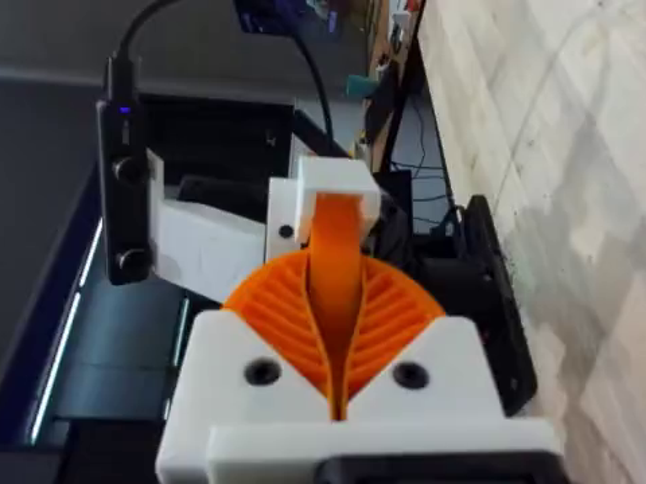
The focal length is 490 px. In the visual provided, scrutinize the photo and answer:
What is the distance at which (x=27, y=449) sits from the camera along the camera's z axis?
2.091m

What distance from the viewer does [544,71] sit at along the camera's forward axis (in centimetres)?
36.7

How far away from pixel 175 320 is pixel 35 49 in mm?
1678

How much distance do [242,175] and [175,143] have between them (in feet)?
1.507

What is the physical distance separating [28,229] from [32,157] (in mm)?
416

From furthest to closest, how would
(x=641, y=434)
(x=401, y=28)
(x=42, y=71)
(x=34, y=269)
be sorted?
(x=42, y=71) → (x=34, y=269) → (x=401, y=28) → (x=641, y=434)

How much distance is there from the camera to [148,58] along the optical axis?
272.5 cm

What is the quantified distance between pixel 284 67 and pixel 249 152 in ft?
1.791

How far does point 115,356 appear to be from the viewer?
279.6 cm

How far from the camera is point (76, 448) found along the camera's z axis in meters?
1.696

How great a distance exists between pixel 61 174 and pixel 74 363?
3.445 feet

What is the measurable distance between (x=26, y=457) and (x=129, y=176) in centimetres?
228.4

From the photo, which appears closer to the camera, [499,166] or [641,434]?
[641,434]

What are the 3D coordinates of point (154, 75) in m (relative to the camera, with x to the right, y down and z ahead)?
(-0.972, -0.958, 2.817)

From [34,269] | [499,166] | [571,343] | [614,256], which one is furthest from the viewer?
[34,269]

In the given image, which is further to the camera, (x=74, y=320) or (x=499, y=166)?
(x=74, y=320)

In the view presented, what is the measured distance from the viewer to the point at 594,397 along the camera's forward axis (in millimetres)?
287

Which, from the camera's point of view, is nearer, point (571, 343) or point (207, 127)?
point (571, 343)

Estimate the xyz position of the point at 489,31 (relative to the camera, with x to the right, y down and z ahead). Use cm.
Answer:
(16.2, -20.6, 47.8)

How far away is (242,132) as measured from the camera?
3015mm

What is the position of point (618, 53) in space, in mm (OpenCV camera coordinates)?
(170, -109, 282)

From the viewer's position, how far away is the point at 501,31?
448 millimetres

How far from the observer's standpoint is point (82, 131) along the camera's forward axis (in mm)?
2727
